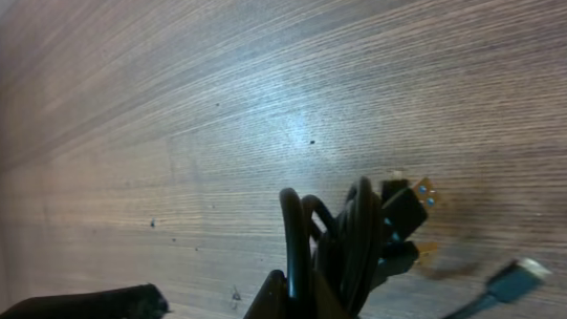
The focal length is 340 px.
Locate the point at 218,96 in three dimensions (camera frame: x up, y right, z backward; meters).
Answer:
(0.058, -0.059, -0.316)

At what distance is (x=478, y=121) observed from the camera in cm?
19.0

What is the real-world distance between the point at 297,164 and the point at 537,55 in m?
0.167

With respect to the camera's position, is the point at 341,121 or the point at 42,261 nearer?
the point at 341,121

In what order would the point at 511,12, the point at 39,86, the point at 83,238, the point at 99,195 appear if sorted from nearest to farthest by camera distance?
the point at 511,12 → the point at 99,195 → the point at 83,238 → the point at 39,86

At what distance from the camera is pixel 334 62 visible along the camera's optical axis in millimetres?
243

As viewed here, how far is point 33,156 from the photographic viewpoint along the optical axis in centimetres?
60.5

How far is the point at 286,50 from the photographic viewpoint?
0.267 meters

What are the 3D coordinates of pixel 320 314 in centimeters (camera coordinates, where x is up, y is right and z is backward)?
(-3.1, 0.7, -6.7)

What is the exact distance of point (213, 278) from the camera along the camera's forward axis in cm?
33.9

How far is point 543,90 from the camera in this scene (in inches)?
6.71

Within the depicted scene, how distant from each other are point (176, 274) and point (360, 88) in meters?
0.282

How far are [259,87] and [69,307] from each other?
19.7 cm

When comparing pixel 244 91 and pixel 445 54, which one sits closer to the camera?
pixel 445 54

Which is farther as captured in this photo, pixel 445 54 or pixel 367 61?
pixel 367 61

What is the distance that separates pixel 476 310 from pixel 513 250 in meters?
0.044

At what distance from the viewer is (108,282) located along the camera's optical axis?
47.2 centimetres

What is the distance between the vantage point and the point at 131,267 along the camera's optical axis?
1.419 feet

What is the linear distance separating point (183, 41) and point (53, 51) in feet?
1.017

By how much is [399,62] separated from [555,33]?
0.081m

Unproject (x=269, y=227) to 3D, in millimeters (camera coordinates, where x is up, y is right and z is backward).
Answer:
(-58, -11, -290)

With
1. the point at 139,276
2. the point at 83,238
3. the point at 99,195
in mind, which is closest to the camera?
the point at 139,276

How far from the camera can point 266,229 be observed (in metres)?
0.292
